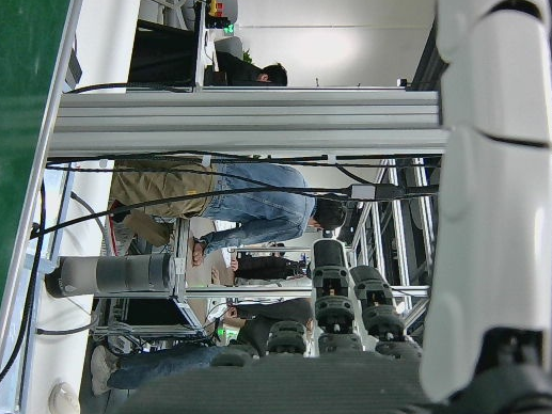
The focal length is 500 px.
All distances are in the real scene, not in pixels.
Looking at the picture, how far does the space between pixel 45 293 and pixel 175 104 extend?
571 mm

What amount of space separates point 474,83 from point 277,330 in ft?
0.49

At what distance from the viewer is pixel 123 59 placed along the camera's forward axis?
4.493 ft

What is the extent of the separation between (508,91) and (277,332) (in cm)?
15.0

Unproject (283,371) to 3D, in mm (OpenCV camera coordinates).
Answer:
(1, 31, 92)

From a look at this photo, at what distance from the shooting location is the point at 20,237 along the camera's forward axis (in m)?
0.30

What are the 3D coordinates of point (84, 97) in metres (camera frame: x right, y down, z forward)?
(-0.194, -0.111, 0.512)

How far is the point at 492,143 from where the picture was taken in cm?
7.0

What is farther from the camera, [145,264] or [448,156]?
[145,264]

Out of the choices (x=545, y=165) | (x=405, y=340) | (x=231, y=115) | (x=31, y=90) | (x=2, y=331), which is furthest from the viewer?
(x=231, y=115)

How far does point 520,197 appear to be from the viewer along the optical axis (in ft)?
0.22

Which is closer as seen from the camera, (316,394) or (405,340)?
(316,394)

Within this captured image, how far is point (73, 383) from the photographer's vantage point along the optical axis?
1.02 metres

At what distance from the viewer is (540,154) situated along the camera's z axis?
0.07 meters

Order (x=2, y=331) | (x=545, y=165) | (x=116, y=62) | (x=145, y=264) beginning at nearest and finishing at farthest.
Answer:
(x=545, y=165), (x=2, y=331), (x=145, y=264), (x=116, y=62)

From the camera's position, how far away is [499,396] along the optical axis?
0.206ft

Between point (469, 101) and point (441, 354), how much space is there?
38 millimetres

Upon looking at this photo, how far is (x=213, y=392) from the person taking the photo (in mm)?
86

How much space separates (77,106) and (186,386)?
47.8cm

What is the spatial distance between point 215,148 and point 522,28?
0.44 metres

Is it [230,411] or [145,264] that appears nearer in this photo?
[230,411]

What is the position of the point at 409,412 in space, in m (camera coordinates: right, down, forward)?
(0.021, 0.033, 0.078)

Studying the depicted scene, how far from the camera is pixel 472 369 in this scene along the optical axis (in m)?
0.07
